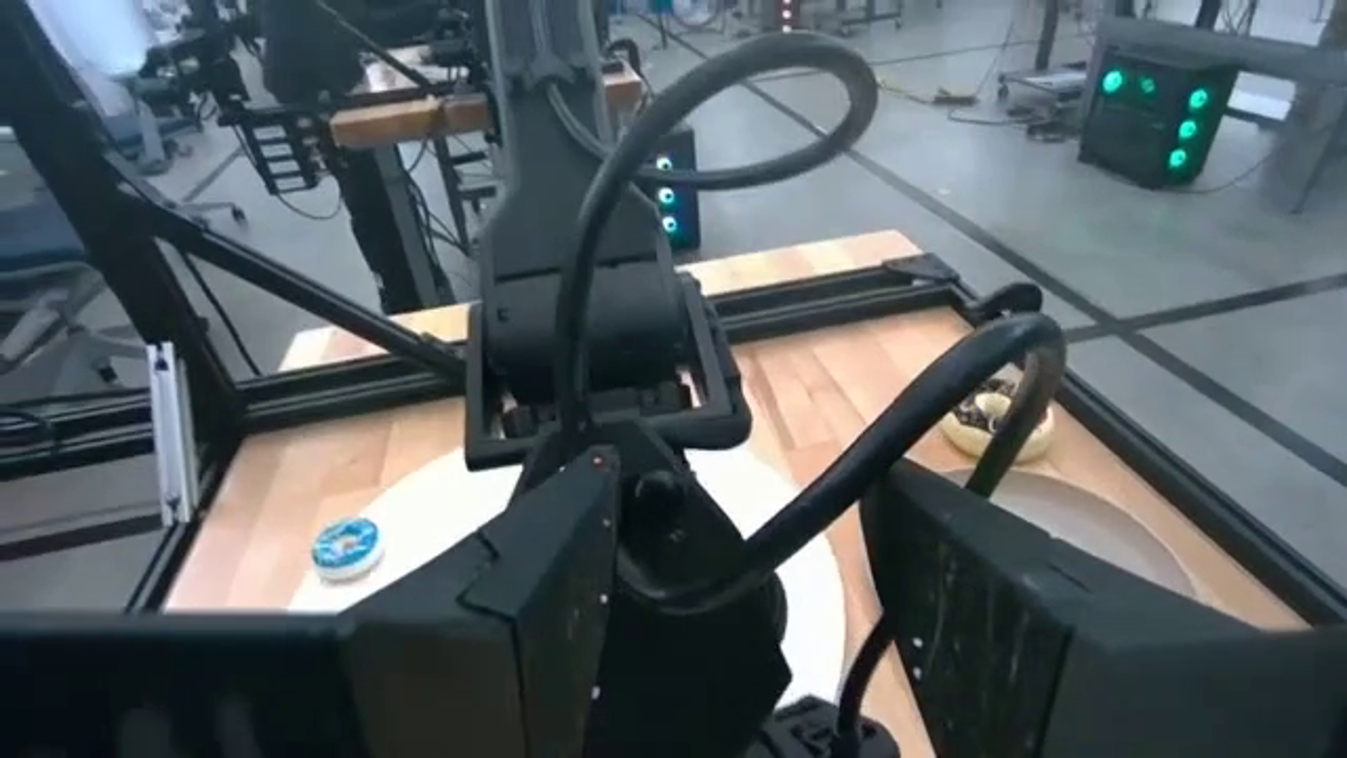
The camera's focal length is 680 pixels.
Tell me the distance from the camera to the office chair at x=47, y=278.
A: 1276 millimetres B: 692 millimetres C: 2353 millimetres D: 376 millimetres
C
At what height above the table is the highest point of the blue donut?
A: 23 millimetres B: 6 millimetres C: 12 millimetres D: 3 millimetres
A
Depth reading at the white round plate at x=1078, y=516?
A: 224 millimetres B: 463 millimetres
B
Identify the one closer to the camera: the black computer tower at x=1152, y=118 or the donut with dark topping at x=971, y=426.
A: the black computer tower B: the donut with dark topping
B
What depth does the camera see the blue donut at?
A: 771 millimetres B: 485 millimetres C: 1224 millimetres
B
